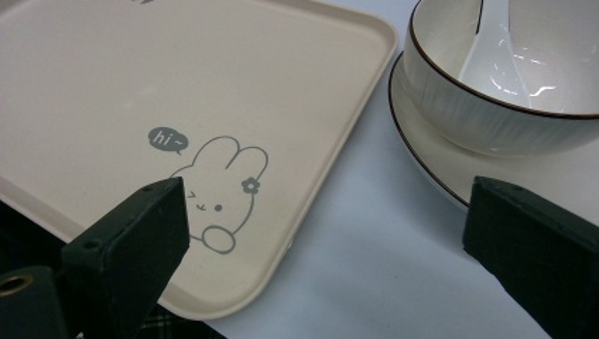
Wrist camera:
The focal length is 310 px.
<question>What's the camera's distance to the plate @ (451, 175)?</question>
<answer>About 17.8 centimeters.</answer>
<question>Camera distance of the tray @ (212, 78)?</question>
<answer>About 23.8 centimeters.</answer>
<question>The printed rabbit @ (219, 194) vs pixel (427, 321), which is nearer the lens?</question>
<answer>Pixel (427, 321).</answer>
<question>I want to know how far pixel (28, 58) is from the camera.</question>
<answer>About 26.3 centimeters.</answer>
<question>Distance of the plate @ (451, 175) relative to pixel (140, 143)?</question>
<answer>About 20.0 centimeters.</answer>
